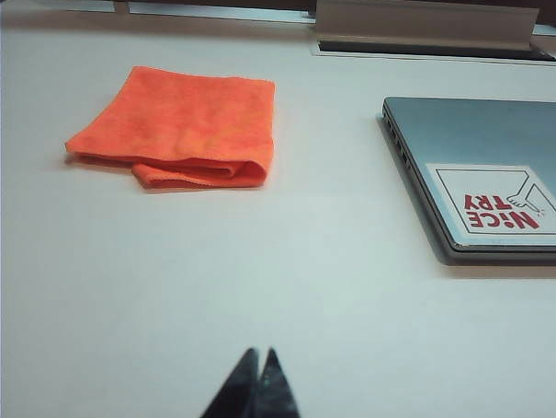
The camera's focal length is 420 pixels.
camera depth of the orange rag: 14.8 inches
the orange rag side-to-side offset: left 3.9 inches
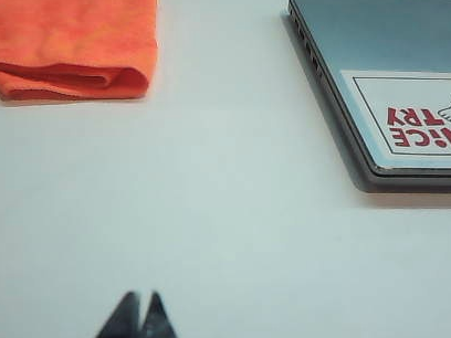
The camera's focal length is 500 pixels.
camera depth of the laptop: 13.3 inches
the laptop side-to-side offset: right 6.5 inches
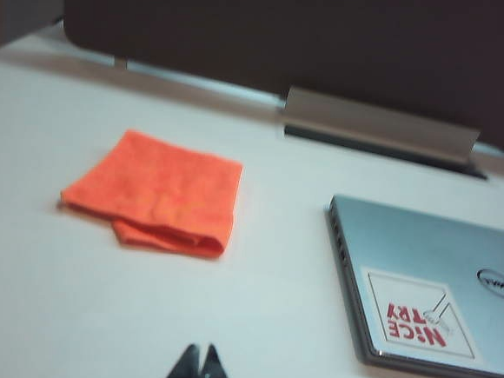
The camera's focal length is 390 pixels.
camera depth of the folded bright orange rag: 16.6 inches
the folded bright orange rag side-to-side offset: left 3.3 inches
